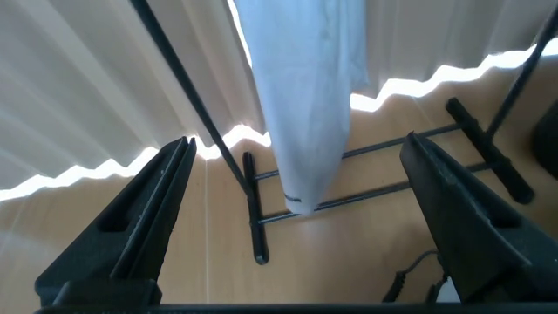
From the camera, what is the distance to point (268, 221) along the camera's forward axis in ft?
2.855

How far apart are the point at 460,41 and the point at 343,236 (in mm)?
761

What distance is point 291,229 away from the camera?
2.773ft

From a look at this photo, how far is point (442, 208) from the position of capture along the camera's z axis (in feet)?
0.430

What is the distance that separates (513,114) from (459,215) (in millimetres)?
1065

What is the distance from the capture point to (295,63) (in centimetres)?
34.2

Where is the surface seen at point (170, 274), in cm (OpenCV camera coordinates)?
(-31.2, 36.0, 86.0)

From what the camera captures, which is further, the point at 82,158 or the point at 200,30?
the point at 82,158

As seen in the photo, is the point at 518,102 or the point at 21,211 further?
the point at 21,211

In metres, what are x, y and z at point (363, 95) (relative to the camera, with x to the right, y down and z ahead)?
(0.332, -0.224, 1.055)

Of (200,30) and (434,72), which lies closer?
(200,30)

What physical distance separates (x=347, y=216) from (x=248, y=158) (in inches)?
15.75

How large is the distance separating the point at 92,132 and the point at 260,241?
2.377 feet

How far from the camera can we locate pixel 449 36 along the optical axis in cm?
91.4

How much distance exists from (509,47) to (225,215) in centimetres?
114.6

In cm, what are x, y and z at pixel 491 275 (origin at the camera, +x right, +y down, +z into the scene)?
(7.8, 4.3, 10.0)

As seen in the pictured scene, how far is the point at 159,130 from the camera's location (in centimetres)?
106.2

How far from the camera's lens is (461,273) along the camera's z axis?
0.116m

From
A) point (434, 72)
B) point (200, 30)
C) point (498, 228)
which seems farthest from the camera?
point (434, 72)

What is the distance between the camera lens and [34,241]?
1.084m

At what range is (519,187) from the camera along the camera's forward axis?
2.460 feet

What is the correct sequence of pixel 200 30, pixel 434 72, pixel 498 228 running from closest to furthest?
pixel 498 228 < pixel 200 30 < pixel 434 72

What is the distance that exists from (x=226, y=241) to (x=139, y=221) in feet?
2.640
